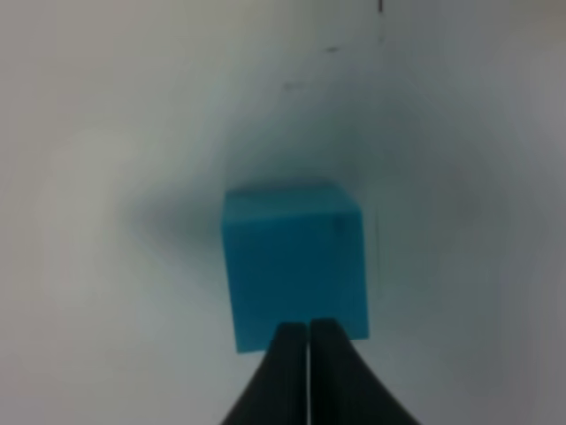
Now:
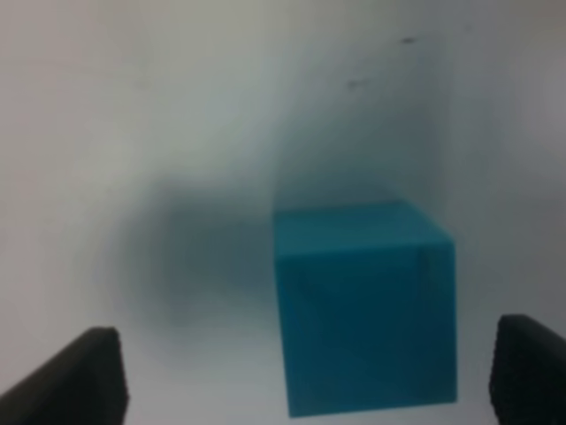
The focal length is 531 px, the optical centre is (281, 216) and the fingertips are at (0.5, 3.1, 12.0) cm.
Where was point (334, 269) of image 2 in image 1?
[269, 232]
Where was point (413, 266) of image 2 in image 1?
[329, 229]
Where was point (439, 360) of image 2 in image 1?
[354, 299]
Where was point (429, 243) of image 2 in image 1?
[342, 212]
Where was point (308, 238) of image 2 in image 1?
[250, 209]
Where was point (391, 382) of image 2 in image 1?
[317, 319]
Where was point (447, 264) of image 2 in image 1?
[358, 225]
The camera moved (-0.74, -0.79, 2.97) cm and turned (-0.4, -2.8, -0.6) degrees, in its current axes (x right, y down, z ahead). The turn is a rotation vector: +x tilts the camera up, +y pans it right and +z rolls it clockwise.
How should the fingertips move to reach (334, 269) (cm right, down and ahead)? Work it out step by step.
Same point in image 1: (269, 232)
Lens distortion: small
With the camera's turn undone = (269, 232) rotated by (0.4, 2.8, 0.6) degrees = (295, 228)
Parallax in y = 228 - 269 = -41 px
Pixels from centre = 228 - 216 = 12 px
Depth = (focal length * move down - pixels from centre * move ahead) / parallax = (531 * (-0.79) - 12 * 2.97) / (-41) = (-419.49 - 35.64) / (-41) = -455.13 / (-41) = 11.1 cm
Right of the camera = (x - centre x) * depth / focal length = (334 - 281) * 11.1 / 531 = 1.1 cm
Down from the camera = (y - centre y) * depth / focal length = (269 - 216) * 11.1 / 531 = 1.1 cm
Offset = (right, down, depth) - fingertips = (1.1, 1.1, 11.1) - (0.5, 3.1, 12.0) = (0.6, -2.0, -0.9) cm
Would closing now pinch that exact spot? no
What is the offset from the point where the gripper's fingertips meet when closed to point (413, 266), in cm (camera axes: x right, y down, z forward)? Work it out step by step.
Same point in image 1: (329, 229)
Lens distortion: small
With the camera's turn undone = (329, 229) rotated by (0.4, 2.8, 0.6) degrees = (355, 226)
Parallax in x = 355 - 413 = -58 px
Pixels from centre = 355 - 281 = 74 px
Depth = (focal length * move right - pixels from centre * move ahead) / parallax = (531 * (-0.74) - 74 * 2.97) / (-58) = (-392.94 - 219.78) / (-58) = -612.72 / (-58) = 10.6 cm
Right of the camera = (x - centre x) * depth / focal length = (413 - 281) * 10.6 / 531 = 2.6 cm
Down from the camera = (y - centre y) * depth / focal length = (266 - 216) * 10.6 / 531 = 1.0 cm
Offset = (right, down, depth) - fingertips = (2.6, 1.0, 10.6) - (0.5, 3.1, 12.0) = (2.1, -2.1, -1.4) cm
Would closing now pinch that exact spot? no
